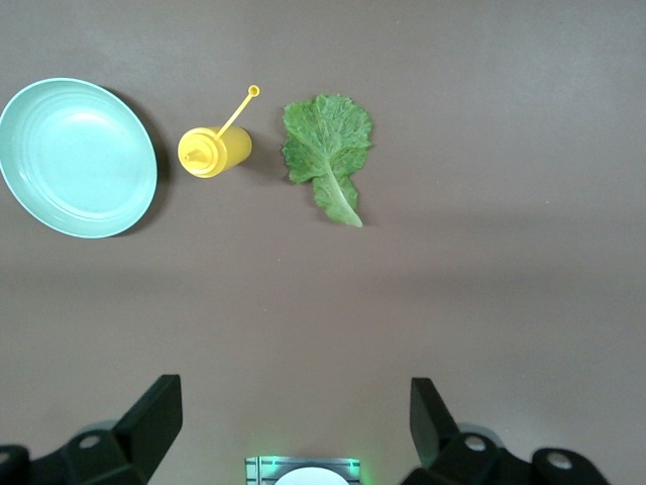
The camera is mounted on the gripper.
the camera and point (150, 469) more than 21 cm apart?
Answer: No.
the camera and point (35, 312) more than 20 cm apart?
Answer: Yes.
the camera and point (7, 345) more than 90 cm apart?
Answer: No.
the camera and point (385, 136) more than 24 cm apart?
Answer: Yes.
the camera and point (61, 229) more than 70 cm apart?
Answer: No.
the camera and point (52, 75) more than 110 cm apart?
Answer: No.
